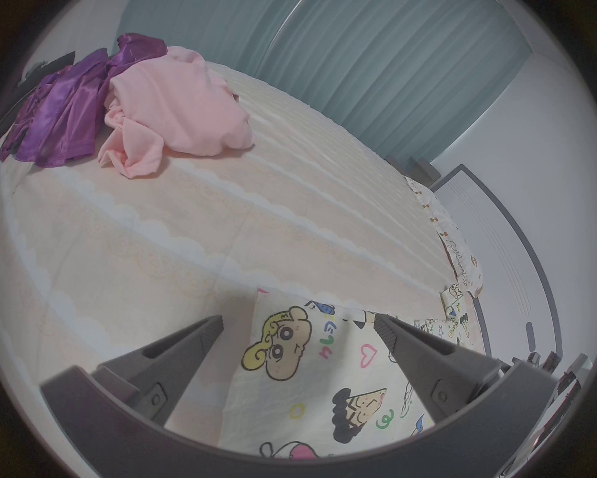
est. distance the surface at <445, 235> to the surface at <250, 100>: 917mm
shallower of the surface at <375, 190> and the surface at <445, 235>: the surface at <375, 190>
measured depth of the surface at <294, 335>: 97mm
